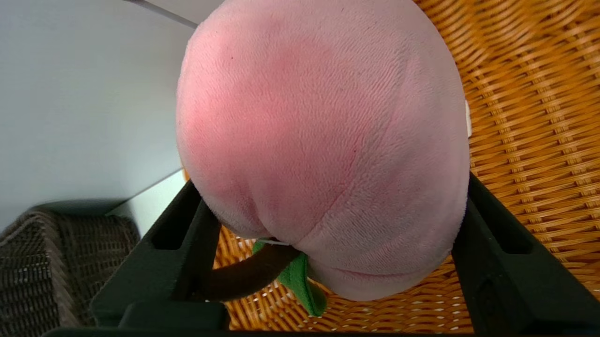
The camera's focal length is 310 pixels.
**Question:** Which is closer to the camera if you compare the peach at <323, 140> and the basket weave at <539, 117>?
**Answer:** That's the peach.

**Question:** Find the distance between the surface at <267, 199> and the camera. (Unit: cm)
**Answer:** 7.1 cm, roughly.

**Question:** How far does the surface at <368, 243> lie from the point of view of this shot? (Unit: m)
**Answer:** About 0.073 m from the camera.

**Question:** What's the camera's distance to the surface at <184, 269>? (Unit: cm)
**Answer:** About 6.7 cm from the camera.

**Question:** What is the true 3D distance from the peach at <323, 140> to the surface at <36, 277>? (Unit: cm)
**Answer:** 57.4 cm or so.

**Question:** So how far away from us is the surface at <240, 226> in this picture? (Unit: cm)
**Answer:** That's 8.0 cm.

